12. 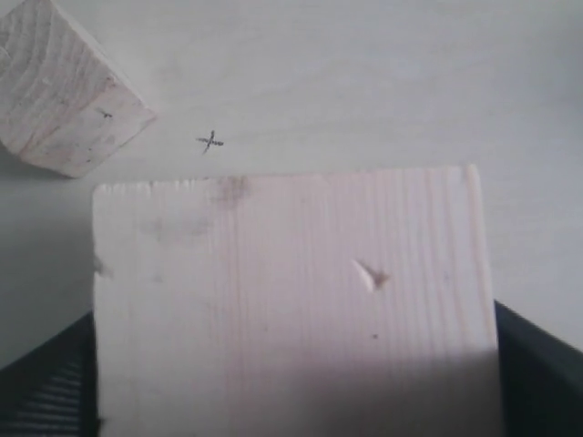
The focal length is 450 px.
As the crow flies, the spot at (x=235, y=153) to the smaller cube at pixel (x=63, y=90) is sixty-three millimetres.
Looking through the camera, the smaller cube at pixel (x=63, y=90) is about one hundred thirty-seven millimetres away.
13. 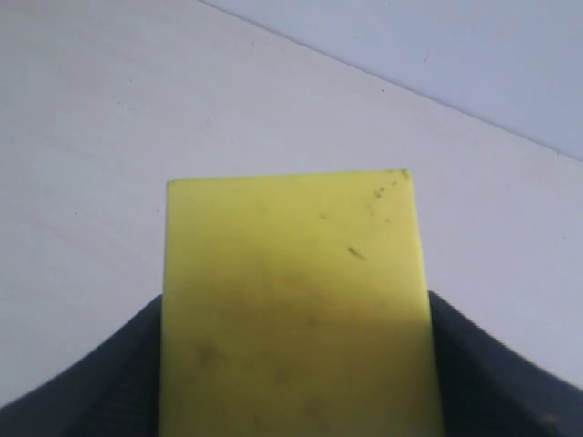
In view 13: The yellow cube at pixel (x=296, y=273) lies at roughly ninety-seven millimetres from the camera.
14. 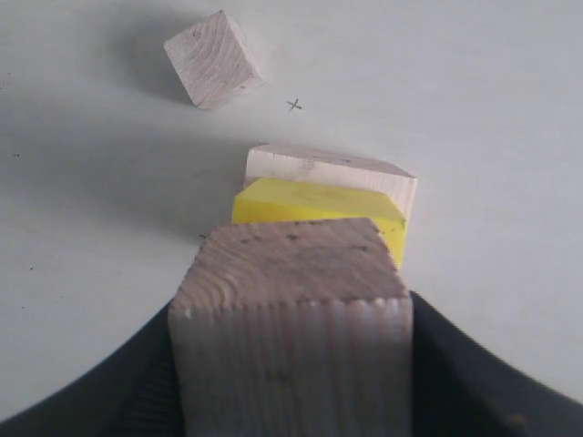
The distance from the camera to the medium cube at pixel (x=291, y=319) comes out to eighty-seven millimetres.
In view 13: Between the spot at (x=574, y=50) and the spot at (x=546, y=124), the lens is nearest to the spot at (x=574, y=50).
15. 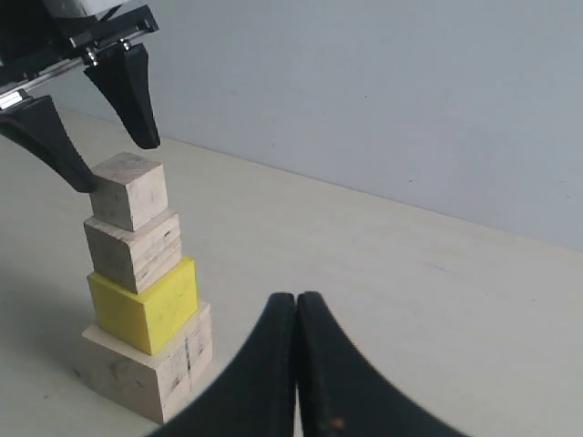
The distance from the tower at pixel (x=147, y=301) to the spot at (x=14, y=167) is five hundred fifty-two millimetres.
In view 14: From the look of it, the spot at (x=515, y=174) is two hundred eighty-one millimetres from the camera.
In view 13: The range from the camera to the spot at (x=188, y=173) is four hundred sixteen millimetres.
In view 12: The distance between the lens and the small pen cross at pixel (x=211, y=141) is one hundred seventy-six millimetres.
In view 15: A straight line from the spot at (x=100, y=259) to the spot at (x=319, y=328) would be two hundred eighty-nine millimetres long.
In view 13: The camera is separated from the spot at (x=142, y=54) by four hundred fifty-nine millimetres.
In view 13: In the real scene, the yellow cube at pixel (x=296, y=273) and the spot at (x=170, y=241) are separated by twenty-nine millimetres, point to point.
